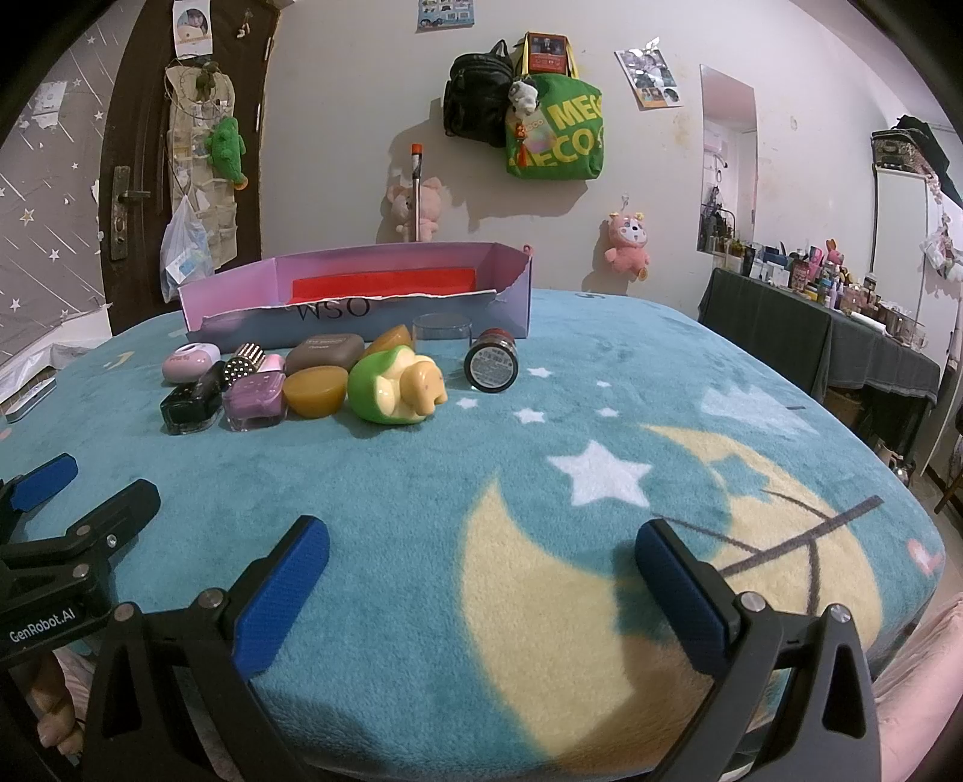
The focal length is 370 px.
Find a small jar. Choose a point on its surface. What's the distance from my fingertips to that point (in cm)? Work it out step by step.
Where the fingertips would meet: at (485, 519), depth: about 12.9 cm
Small jar: at (493, 357), depth: about 20.2 cm
Ahead = object depth - fingertip depth = 20.2 - 12.9 = 7.3 cm
Right of the fingertips: about 0.5 cm
Down from the fingertips: about -7.0 cm
Straight-line distance = sqrt(ahead^2 + right^2 + down^2) = sqrt(7.3^2 + 0.5^2 + (-7.0)^2) = 10.1 cm
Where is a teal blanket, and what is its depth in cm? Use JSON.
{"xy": [479, 628], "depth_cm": 8.6}
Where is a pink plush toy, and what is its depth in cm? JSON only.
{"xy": [626, 231], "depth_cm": 109.0}
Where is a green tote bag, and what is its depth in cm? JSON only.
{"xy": [557, 142], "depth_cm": 89.0}
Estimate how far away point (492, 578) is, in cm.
10.1
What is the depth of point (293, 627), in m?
0.080
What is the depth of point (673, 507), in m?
0.125
